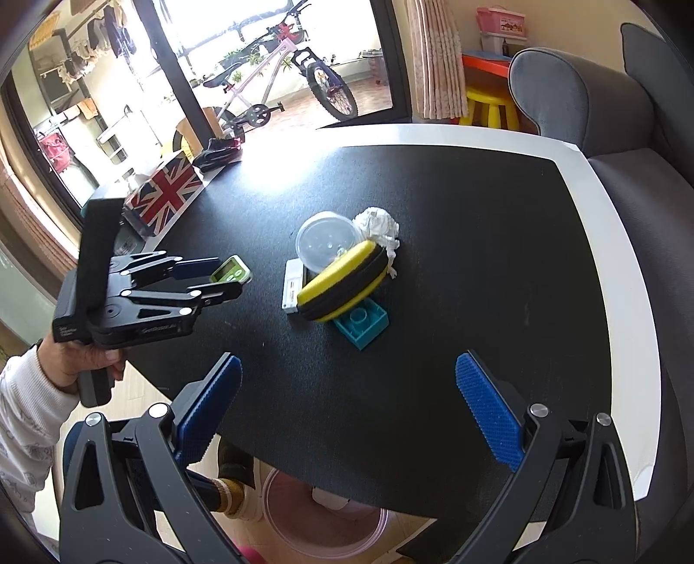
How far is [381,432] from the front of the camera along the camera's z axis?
0.536ft

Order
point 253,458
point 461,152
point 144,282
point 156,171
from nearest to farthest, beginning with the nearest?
point 144,282 → point 461,152 → point 156,171 → point 253,458

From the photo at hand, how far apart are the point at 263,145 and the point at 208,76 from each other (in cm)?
254.0

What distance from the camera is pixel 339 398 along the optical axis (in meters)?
0.186

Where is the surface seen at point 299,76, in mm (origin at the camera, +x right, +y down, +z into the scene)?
(-292, -1255, 1265)

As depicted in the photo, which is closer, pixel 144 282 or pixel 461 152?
pixel 144 282

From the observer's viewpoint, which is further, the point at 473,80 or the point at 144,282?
the point at 473,80

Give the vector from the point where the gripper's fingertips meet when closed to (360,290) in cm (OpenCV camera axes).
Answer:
(0.8, -3.0, 4.5)

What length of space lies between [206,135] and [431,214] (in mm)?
1348

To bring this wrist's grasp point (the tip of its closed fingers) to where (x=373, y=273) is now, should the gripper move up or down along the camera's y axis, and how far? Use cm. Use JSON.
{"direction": "up", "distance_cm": 4.2}

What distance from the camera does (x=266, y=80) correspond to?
1.229 metres

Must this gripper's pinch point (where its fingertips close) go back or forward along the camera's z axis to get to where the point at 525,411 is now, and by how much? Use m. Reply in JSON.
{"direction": "back", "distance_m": 0.064}

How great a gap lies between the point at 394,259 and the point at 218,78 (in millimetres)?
1660

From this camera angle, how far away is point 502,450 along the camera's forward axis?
63 mm

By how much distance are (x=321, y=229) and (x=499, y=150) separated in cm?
31.2

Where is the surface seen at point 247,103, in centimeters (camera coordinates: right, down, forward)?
(-59.8, -107.4, 126.6)

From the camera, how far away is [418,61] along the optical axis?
3.021 feet

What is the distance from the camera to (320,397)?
18.9 centimetres

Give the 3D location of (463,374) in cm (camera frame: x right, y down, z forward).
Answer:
(5.0, 4.0, 10.2)

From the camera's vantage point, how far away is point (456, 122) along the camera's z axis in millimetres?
1143

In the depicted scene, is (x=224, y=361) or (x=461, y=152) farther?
(x=461, y=152)

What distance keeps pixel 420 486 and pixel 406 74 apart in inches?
63.25

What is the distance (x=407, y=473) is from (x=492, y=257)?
0.196 m

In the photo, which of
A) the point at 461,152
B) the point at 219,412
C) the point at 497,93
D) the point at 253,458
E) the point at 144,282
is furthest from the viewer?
the point at 497,93

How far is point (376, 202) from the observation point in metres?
0.306

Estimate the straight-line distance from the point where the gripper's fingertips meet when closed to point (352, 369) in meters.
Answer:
0.075

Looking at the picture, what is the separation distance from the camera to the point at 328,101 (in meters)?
1.270
